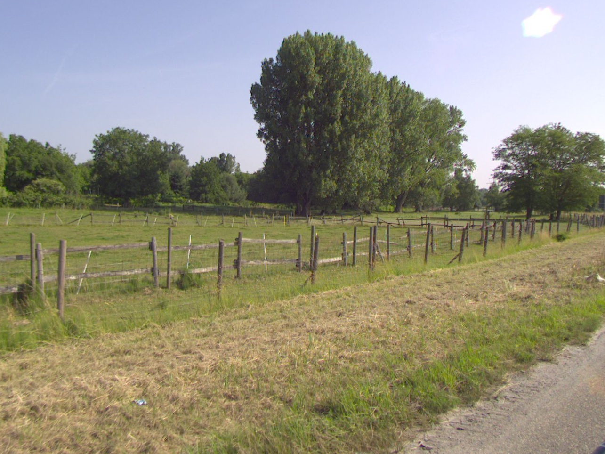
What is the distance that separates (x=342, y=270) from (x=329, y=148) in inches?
2470

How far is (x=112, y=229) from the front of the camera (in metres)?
41.1

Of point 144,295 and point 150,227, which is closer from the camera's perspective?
point 144,295

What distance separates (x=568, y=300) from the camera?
25.9 ft

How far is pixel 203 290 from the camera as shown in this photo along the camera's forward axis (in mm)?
11855

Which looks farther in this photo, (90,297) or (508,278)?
(508,278)

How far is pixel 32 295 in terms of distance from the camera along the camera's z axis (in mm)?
8919

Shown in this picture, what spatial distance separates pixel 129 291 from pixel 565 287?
9.16 m

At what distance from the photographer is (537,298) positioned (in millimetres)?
8312

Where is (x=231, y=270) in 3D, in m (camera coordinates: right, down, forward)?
(-2.55, 1.48, 16.56)

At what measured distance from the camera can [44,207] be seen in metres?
68.9

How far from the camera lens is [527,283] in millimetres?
10353

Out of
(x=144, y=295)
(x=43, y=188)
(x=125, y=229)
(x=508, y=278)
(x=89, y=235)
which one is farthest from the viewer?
(x=43, y=188)

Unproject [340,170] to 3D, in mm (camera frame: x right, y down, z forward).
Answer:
(6149, -9032, 79113)

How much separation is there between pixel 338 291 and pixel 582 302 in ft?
14.9

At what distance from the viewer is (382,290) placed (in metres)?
10.3

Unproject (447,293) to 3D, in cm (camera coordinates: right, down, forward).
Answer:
(275, 124, 957)

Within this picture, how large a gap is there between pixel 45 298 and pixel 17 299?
625 millimetres

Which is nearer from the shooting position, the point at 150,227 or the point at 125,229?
the point at 125,229

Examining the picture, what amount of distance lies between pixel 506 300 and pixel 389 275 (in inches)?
191

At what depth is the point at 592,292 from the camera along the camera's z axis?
8.98 metres

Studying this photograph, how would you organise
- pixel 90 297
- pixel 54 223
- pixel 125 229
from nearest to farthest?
pixel 90 297
pixel 125 229
pixel 54 223

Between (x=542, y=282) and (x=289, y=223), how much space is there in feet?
149
